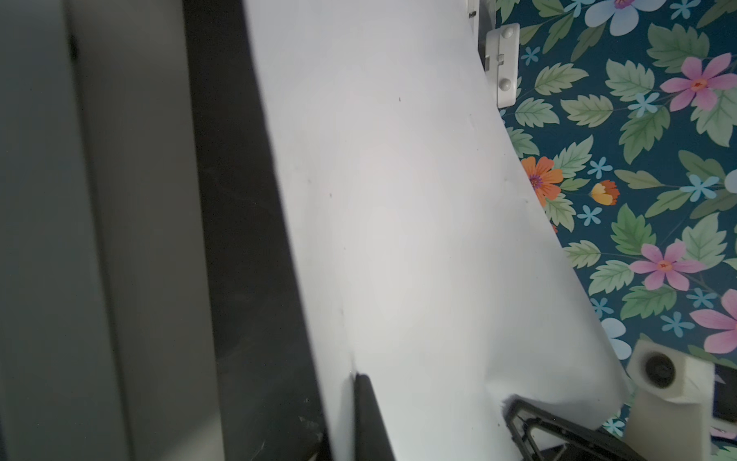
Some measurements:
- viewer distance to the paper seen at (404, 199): 12 cm.
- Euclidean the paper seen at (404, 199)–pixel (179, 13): 10 cm.
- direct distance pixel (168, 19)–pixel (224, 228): 7 cm.
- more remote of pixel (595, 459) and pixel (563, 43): Pixel (563, 43).
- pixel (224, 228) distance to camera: 11 cm.
